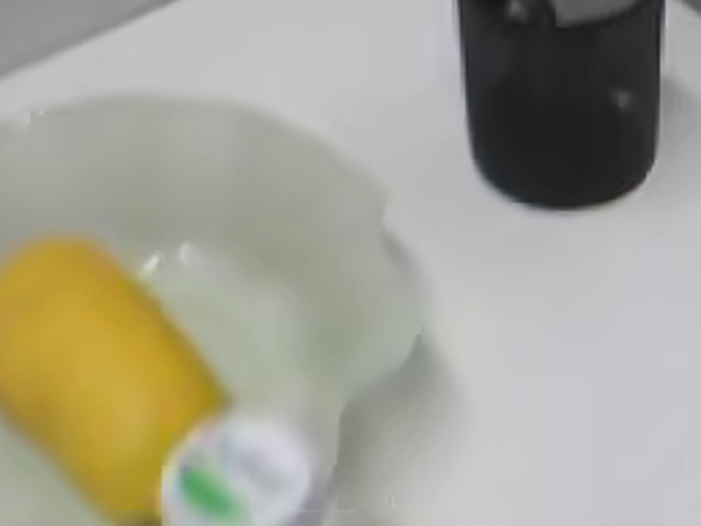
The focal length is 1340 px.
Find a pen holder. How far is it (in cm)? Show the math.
Position in the image: (562, 75)
Edge pixels: (462, 42), (659, 57)
Size in pixels = √((659 - 462)² + (57 - 42)²) = 198 px
Real size ≈ 7.2 cm
Depth = focal length × real size / size in pixels = 1340 × 7.2 / 198 = 48.7 cm
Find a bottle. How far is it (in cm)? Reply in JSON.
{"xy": [242, 486], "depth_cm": 26.3}
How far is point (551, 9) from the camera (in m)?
0.475
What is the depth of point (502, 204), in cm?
53.4
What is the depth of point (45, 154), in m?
0.501
